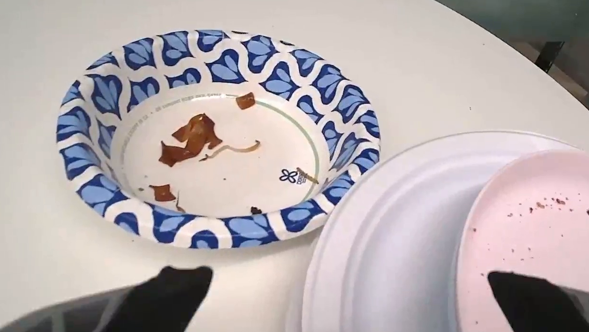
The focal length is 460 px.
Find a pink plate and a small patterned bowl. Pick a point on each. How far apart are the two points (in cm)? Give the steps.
Pink plate: pixel (574, 219), depth ≈ 24.9 cm
Small patterned bowl: pixel (294, 124), depth ≈ 33.0 cm
Offset in the image plane ≈ 17.3 cm
Depth offset = 33.0 − 24.9 = 8.1 cm
Straight-line distance = √(offset in the image plane² + depth offset²) = √(17.3² + 8.1²) = 19.1 cm
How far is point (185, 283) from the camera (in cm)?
10.0
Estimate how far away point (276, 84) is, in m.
0.332
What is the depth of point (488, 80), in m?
0.459
